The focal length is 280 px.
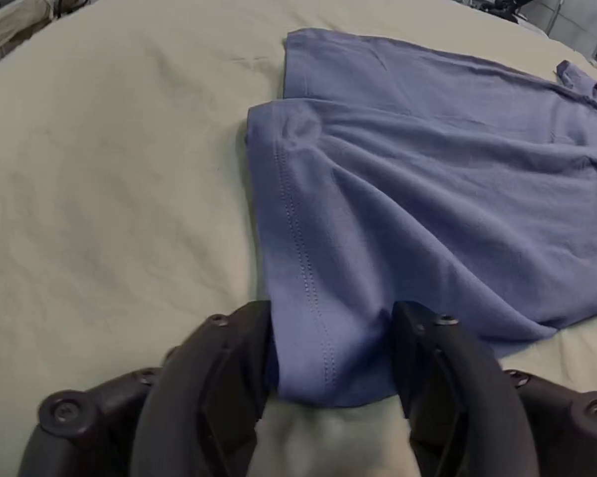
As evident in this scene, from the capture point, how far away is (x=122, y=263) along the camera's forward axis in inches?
4.87

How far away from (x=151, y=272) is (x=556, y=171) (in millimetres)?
312

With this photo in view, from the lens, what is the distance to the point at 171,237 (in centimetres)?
13.2

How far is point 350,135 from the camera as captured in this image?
18.2 centimetres

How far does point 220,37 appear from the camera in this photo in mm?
255

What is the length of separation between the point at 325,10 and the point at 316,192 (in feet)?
1.173

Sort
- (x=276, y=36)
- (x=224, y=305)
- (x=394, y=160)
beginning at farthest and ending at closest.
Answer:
(x=276, y=36) → (x=394, y=160) → (x=224, y=305)

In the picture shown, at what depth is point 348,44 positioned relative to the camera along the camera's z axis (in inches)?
9.73

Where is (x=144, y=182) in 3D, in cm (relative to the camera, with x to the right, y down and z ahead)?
(-9.0, -2.8, 14.8)

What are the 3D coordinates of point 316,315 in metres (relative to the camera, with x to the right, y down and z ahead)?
(0.007, 0.035, 0.127)

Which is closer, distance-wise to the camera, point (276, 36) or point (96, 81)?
point (96, 81)

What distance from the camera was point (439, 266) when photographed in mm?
131

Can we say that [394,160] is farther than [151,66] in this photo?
No

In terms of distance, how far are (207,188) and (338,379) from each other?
11.4 centimetres

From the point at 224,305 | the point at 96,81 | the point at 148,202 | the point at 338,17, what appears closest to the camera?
the point at 224,305

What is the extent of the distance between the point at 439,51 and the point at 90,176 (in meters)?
0.382

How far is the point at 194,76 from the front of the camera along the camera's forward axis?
0.682 ft

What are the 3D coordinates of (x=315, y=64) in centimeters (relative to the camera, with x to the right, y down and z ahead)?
(1.1, -15.1, 21.4)

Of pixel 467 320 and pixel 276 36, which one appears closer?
pixel 467 320

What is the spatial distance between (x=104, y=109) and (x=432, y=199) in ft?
0.851

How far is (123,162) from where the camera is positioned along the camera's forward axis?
6.12 inches

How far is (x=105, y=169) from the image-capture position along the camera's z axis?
0.153 metres

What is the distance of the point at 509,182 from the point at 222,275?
203mm
